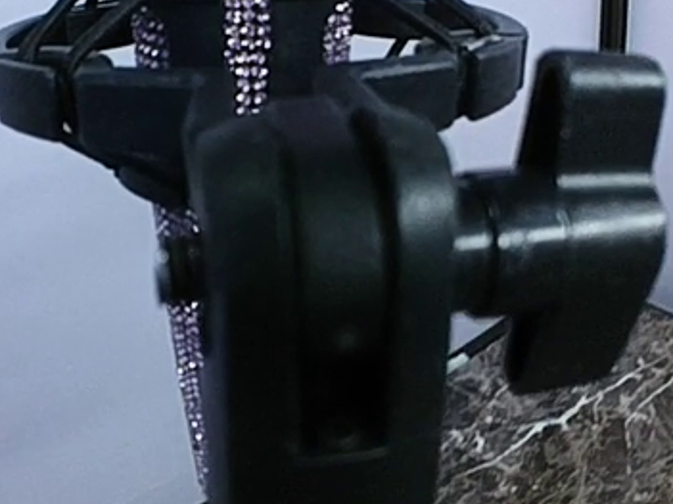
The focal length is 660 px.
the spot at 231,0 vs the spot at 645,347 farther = spot at 645,347
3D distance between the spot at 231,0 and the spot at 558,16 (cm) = 75.6
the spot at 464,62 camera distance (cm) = 9.6
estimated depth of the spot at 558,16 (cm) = 74.2
